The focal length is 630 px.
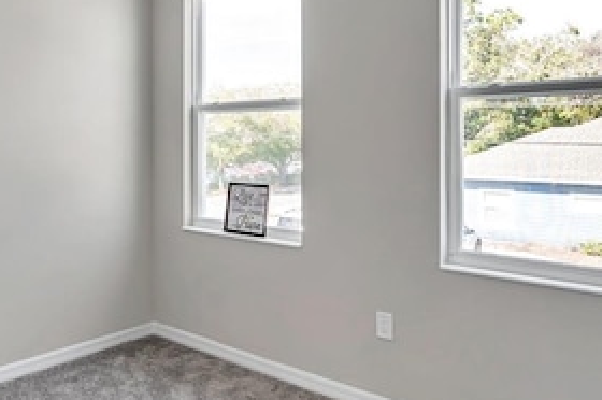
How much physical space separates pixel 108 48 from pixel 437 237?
7.05ft

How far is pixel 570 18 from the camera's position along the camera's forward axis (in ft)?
8.83

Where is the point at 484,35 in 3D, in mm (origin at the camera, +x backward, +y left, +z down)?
(-2866, -750, -714)

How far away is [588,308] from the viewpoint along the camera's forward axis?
2670 mm

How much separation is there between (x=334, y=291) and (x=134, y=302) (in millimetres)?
1404

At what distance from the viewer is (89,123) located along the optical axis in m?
3.56

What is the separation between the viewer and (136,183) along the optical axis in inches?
155

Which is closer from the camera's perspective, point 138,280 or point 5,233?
point 5,233

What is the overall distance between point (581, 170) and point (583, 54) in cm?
44

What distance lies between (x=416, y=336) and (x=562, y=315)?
0.61 m

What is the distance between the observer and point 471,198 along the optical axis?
2.96m

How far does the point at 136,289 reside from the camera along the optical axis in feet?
13.1

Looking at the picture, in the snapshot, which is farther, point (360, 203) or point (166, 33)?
point (166, 33)

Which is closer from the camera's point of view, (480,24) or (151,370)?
(480,24)

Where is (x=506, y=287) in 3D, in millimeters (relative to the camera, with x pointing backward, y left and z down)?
(-2827, -777, 330)

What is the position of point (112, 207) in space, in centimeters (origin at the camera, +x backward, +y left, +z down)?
(-378, 117, 5)

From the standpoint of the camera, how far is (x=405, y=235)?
3.05m

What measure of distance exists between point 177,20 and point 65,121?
0.98 metres

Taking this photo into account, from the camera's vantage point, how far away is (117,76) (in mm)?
3716

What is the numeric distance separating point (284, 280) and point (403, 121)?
106 cm

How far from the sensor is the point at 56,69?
3.32 m
